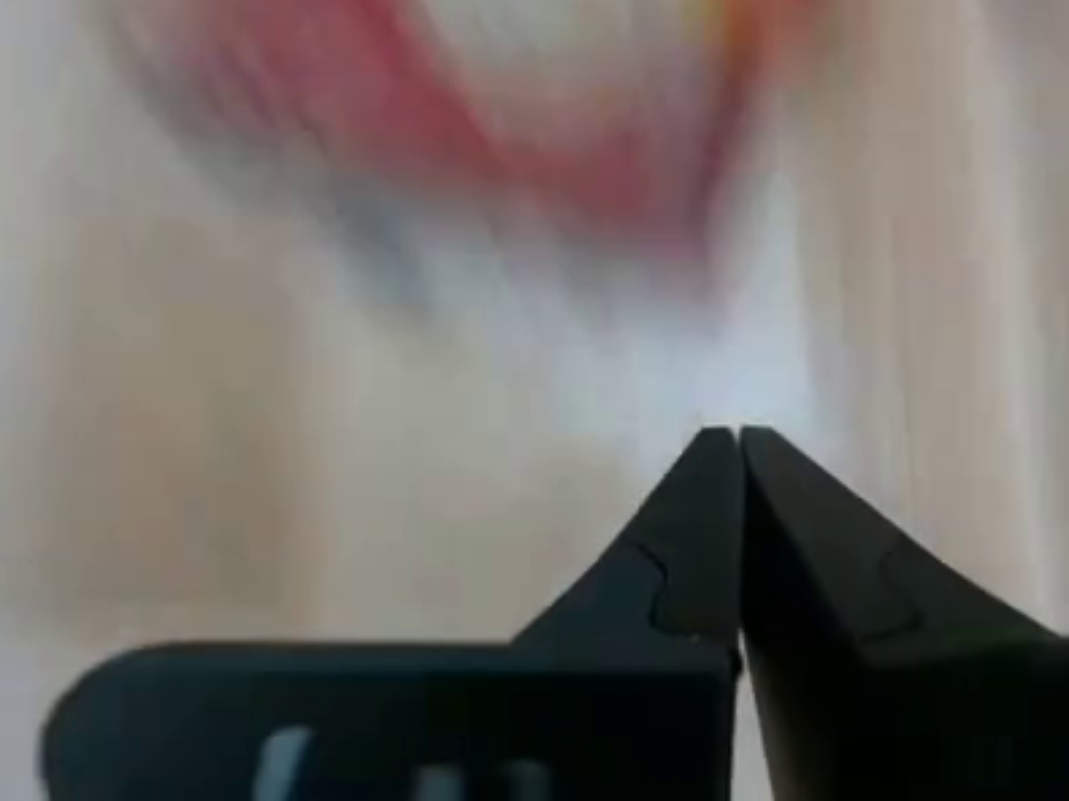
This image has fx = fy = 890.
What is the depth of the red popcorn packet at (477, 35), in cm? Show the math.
Real size ≈ 11.4 cm
Edge pixels: (133, 35), (788, 35)
Size in the image = 788 - 133 = 655 px
Distance = focal length * real size / size in the image = 890 * 11.4 / 655 = 15.5 cm
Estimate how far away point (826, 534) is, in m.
0.08
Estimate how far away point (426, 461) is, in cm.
14.3
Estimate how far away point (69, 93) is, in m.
0.14
